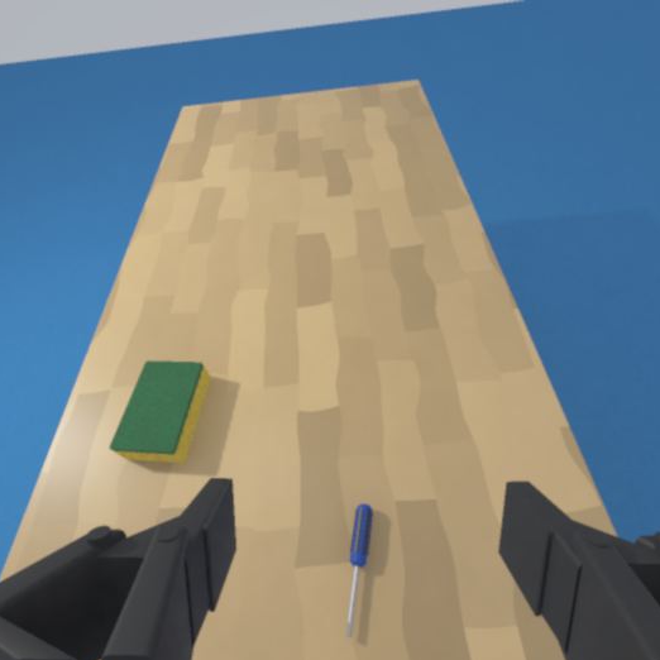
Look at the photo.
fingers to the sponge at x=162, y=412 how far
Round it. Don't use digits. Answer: thirty-seven centimetres
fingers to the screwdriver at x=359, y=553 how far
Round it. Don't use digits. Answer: twenty-seven centimetres
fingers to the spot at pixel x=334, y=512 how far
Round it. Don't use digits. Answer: twenty-nine centimetres
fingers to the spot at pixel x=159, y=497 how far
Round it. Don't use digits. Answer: thirty-six centimetres
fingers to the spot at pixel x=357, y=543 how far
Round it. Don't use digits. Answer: twenty-seven centimetres
